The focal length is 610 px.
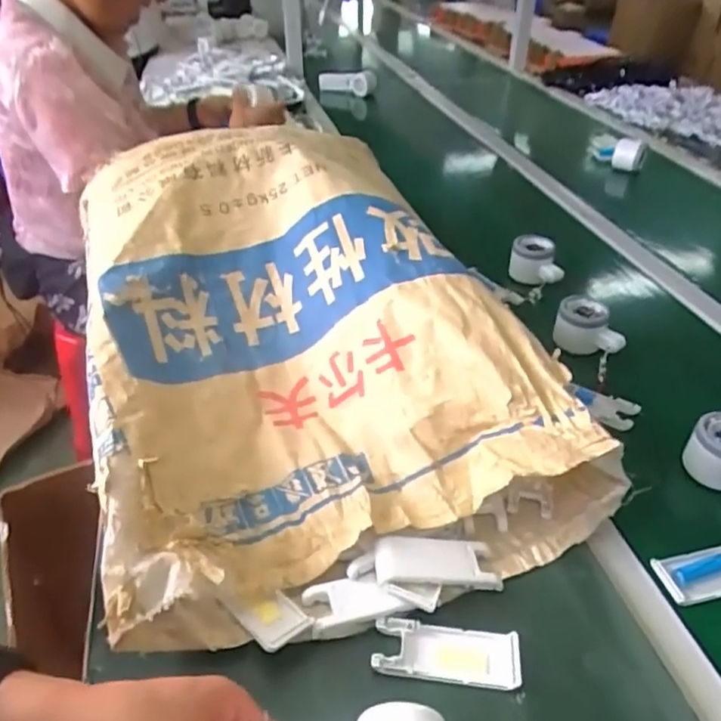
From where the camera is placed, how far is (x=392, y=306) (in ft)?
1.900

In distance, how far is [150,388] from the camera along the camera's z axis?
1.822 feet

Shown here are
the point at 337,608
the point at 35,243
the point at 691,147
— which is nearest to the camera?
the point at 337,608

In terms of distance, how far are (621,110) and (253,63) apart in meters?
1.413

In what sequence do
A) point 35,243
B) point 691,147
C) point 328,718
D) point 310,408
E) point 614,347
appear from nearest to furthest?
point 328,718, point 310,408, point 614,347, point 35,243, point 691,147

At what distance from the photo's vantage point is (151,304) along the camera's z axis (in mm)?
627

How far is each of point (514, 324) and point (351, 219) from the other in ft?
0.755

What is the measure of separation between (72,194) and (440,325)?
0.826m

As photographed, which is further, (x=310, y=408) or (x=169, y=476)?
(x=310, y=408)

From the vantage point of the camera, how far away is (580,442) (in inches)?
18.28

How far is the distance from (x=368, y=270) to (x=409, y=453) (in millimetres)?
190

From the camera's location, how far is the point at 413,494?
20.70 inches

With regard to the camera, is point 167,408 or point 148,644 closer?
point 148,644

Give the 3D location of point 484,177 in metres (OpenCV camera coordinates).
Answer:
(0.444, -0.656, 2.175)

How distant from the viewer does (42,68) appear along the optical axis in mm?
1030

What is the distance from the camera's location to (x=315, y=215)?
683 millimetres

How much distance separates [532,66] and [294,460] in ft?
7.069

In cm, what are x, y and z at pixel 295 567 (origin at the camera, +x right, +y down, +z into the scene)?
(-5.3, 16.8, 49.3)

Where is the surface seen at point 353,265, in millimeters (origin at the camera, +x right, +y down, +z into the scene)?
(-7, -97, 616)

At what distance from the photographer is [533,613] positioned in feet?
1.576

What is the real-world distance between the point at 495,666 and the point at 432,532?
0.369ft

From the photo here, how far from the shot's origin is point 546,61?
2.103m

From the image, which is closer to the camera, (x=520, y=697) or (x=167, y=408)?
(x=520, y=697)
